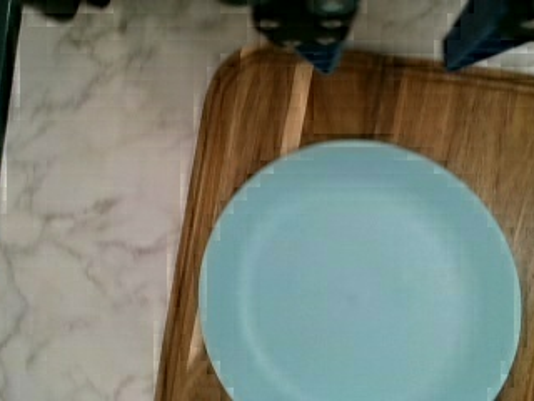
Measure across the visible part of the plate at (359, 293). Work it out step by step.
Actual size ≈ 24.5 cm
Opposite edges: (202, 270), (514, 270)
Size in pixels = 514 - 202 = 312 px
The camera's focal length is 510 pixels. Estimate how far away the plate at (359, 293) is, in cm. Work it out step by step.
Depth = focal length × actual size / size in pixels = 510 × 24.5 / 312 = 40.0 cm
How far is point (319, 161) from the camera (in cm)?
41.7
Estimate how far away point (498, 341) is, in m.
0.393
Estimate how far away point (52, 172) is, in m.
0.499
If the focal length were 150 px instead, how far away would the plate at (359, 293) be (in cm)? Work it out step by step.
Depth = focal length × actual size / size in pixels = 150 × 24.5 / 312 = 11.8 cm
